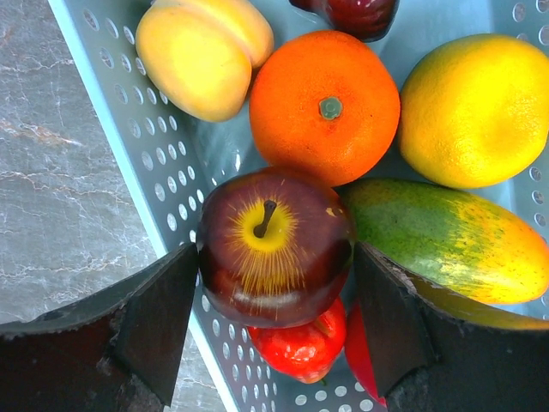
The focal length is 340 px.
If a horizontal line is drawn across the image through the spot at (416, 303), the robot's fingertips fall above it.
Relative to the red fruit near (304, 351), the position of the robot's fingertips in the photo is higher.
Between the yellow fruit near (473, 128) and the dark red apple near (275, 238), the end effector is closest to the dark red apple.
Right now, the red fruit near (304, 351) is 3 inches from the gripper tips.
